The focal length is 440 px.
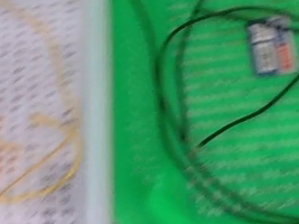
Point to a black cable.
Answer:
(290,81)

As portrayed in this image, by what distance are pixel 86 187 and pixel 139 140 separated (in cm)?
5.7

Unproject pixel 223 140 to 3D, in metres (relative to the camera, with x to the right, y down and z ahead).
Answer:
(0.058, 0.023, 0.351)

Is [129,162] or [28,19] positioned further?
[28,19]

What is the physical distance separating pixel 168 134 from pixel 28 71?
0.470 feet

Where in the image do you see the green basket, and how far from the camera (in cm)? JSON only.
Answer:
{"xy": [133, 182], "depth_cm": 25.9}

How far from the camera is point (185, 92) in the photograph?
37.1 centimetres

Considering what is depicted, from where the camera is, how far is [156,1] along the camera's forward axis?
0.40 metres

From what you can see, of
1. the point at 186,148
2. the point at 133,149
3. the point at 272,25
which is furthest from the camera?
the point at 272,25

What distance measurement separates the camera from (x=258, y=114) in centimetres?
35.6

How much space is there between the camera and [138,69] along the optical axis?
1.061 ft

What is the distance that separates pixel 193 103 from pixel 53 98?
0.397 feet

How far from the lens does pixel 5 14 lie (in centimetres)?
42.8

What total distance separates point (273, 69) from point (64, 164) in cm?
18.8

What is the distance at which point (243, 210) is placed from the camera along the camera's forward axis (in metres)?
0.33

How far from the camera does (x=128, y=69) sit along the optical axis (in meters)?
0.30

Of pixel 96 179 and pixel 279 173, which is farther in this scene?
pixel 279 173

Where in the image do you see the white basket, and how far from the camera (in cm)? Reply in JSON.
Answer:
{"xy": [90, 114], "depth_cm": 26.4}

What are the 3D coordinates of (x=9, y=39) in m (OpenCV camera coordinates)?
(-0.132, -0.068, 0.414)

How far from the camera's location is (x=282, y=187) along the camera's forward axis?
1.088ft
